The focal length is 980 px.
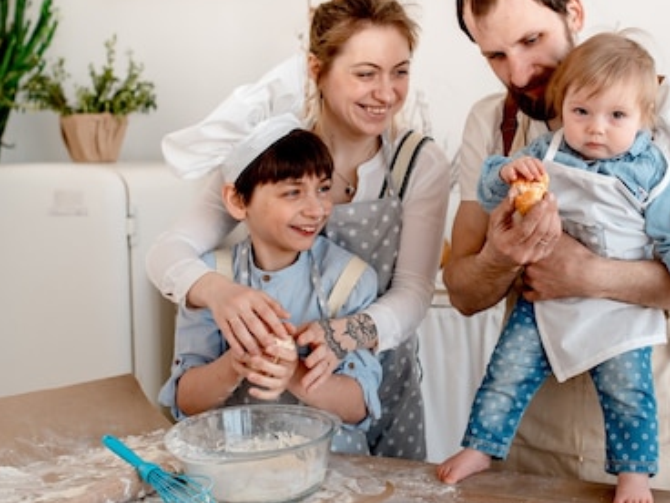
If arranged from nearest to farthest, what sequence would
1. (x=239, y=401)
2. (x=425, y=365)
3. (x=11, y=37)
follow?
1. (x=239, y=401)
2. (x=425, y=365)
3. (x=11, y=37)

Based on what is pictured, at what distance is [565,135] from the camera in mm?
1467

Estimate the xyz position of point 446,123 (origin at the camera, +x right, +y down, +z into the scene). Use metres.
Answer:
(0.37, -0.42, 3.19)

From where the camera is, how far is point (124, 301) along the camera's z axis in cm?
288

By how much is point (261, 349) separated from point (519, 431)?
451 mm

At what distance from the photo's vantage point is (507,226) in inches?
55.6

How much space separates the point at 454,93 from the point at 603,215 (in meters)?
1.79

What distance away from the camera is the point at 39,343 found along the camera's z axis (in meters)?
3.00

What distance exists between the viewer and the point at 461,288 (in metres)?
1.55

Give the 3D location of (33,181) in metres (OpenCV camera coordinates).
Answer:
(-0.89, -0.21, 2.97)

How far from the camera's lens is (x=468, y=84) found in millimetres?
3156

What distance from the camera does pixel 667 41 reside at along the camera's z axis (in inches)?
113

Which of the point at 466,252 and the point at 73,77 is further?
the point at 73,77

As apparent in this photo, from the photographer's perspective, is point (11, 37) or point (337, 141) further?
point (11, 37)

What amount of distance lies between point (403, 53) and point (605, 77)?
41 cm

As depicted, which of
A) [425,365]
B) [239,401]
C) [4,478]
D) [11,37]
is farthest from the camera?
[11,37]

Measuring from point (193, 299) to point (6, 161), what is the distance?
266 centimetres

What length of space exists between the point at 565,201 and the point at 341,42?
475 millimetres

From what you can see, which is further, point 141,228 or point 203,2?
point 203,2

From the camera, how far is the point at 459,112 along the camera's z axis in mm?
3167

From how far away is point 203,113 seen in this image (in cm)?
361

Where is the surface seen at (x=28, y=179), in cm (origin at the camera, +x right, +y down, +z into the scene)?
(-91, -22, 298)

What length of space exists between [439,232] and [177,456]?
65cm
